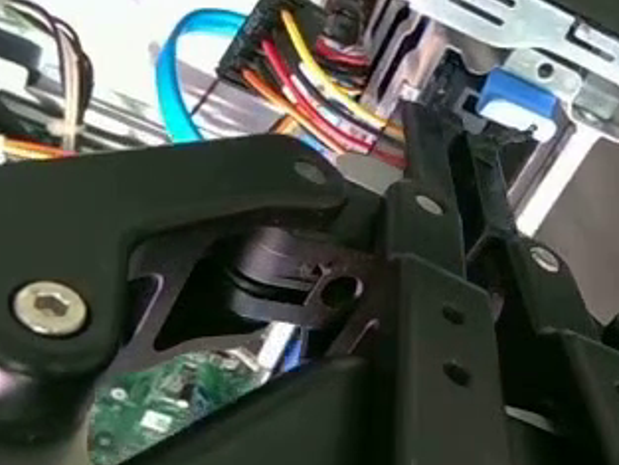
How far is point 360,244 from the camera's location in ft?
0.371

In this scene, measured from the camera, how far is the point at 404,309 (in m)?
0.090

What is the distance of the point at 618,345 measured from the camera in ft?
0.369

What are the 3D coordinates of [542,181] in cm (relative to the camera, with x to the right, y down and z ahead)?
(5.4, -1.2, 17.7)

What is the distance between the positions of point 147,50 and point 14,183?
25.2cm

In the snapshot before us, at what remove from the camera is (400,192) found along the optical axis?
0.119m

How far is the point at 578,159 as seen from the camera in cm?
17.3

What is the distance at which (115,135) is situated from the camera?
34.6cm

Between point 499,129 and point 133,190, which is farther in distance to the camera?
point 499,129

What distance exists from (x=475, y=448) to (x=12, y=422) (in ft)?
0.138

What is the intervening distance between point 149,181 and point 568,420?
2.27 inches

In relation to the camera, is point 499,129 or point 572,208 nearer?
point 499,129

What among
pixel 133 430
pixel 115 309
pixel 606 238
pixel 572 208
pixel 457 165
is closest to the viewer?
pixel 115 309

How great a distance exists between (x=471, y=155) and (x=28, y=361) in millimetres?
98

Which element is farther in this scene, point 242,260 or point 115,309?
point 242,260

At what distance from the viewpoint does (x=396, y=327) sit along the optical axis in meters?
0.088

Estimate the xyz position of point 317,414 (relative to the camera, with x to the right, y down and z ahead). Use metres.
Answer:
(0.001, 0.018, 0.080)

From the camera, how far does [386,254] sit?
0.345ft

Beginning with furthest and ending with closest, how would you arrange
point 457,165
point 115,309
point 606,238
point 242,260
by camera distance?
1. point 606,238
2. point 457,165
3. point 242,260
4. point 115,309

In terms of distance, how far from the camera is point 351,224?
0.114 m

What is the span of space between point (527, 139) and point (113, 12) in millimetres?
204

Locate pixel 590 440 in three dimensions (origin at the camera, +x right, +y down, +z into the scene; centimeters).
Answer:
(3.1, 2.3, 8.4)

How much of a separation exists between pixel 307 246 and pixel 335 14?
7.03 inches
